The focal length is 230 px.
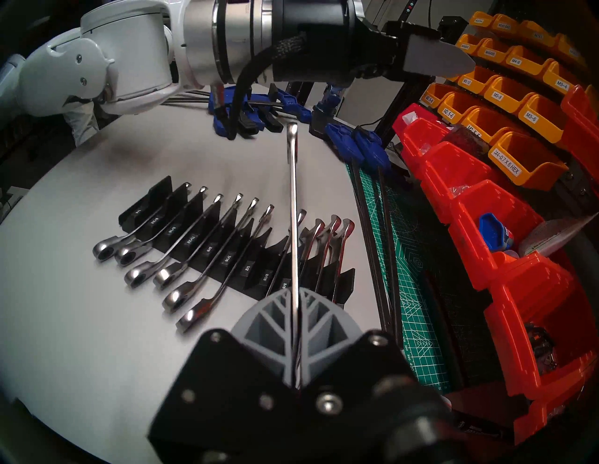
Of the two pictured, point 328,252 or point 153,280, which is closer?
point 153,280

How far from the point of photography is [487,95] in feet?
1.07

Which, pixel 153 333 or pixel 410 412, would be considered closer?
pixel 410 412

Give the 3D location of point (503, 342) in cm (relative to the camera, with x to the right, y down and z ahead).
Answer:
(17.0, 9.2, 15.0)

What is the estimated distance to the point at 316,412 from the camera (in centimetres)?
4.7

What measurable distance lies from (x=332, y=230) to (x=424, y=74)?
0.568 ft

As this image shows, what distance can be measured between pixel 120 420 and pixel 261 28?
0.919ft

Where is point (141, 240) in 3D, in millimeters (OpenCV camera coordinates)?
(-138, 9, 192)

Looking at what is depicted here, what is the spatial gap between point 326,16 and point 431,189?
0.773 feet

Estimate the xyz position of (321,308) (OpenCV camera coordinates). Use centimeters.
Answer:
(1.2, 3.5, 10.0)

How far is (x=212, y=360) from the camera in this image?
2.50 inches

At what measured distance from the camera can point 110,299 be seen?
0.16m

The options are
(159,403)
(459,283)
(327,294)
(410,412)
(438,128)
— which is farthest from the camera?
(438,128)

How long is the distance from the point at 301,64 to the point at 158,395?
0.26 metres

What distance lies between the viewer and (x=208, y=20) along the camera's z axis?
13.4 centimetres

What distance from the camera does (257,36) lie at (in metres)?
0.14

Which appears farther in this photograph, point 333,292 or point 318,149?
point 318,149

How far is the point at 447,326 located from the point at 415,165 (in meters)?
0.23

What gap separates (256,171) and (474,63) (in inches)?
11.13

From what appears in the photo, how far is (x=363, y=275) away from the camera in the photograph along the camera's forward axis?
0.28 meters

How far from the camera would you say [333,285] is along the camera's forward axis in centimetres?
21.2

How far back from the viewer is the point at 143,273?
0.17 meters

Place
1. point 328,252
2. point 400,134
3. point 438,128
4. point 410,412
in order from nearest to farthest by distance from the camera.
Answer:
point 410,412 < point 328,252 < point 438,128 < point 400,134
